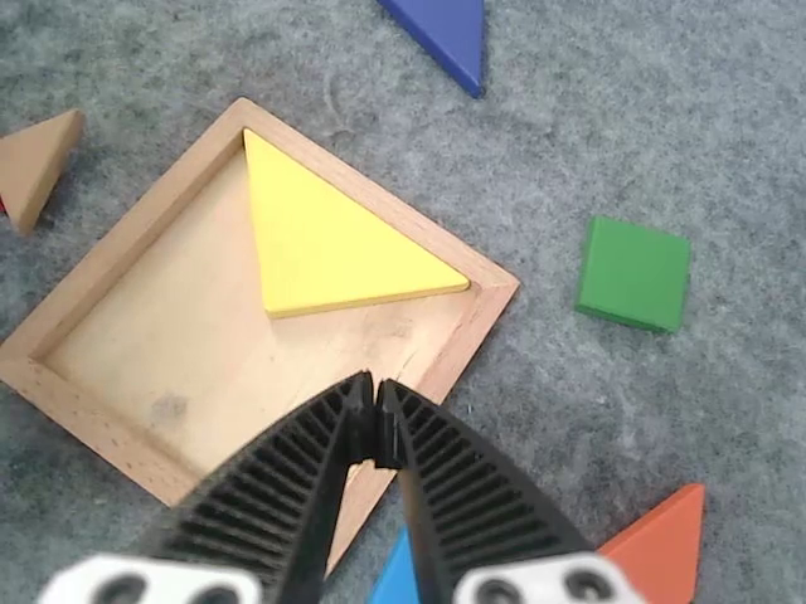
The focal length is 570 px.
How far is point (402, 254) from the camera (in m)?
0.195
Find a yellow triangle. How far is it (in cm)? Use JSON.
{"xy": [321, 246], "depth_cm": 19.3}
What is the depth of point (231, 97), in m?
0.217
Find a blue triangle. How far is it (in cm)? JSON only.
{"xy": [443, 30], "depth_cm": 22.5}
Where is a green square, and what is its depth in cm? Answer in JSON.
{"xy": [632, 272], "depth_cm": 20.1}
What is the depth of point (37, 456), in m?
0.175
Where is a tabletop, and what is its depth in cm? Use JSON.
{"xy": [705, 113], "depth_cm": 23.5}
